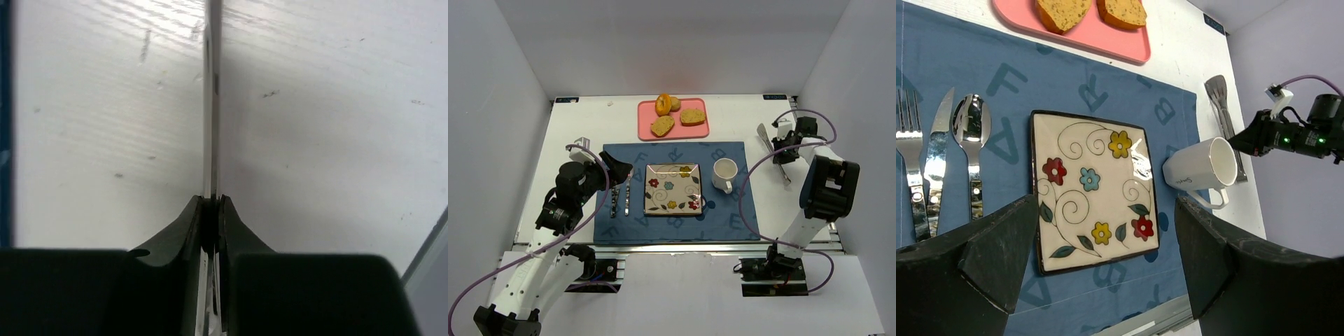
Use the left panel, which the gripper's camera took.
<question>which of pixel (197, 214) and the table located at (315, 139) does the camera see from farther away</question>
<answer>The table located at (315, 139)</answer>
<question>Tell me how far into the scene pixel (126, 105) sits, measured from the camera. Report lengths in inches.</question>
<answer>5.4 in</answer>
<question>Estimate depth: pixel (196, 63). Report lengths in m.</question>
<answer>0.131 m</answer>
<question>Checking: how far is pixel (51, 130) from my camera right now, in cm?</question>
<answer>14.1 cm</answer>
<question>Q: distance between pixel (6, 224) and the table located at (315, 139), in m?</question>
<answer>0.184 m</answer>
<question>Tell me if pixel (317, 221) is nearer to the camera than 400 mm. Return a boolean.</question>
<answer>True</answer>
